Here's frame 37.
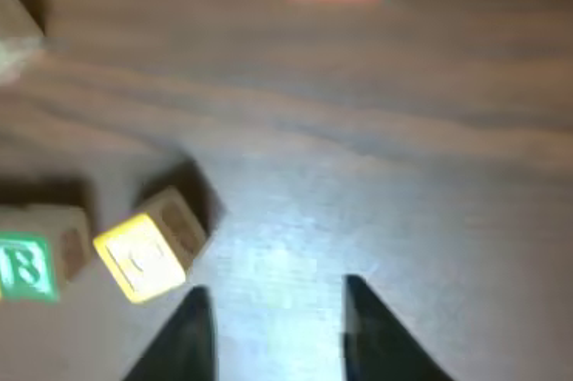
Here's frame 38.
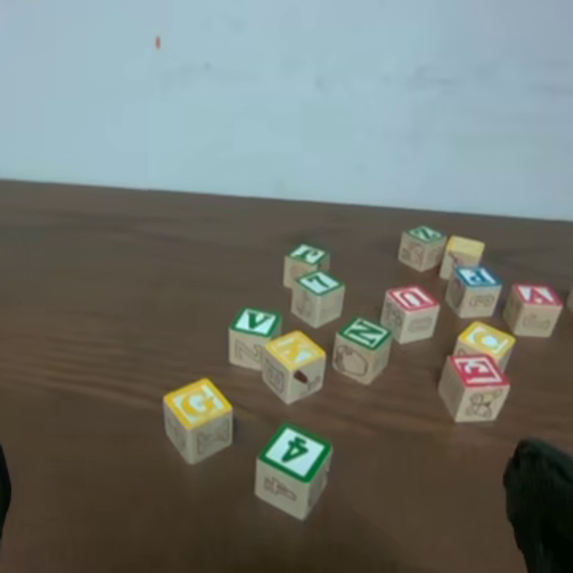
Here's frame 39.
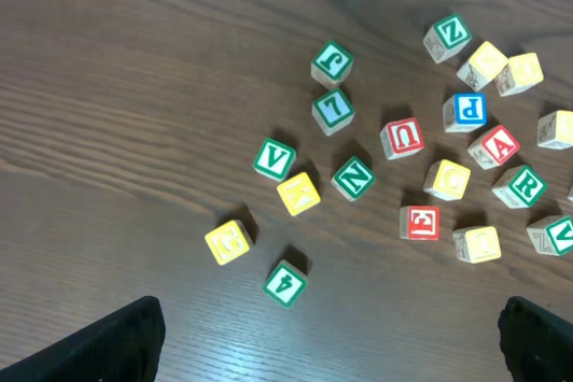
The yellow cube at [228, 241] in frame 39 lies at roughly 31 cm from the camera.
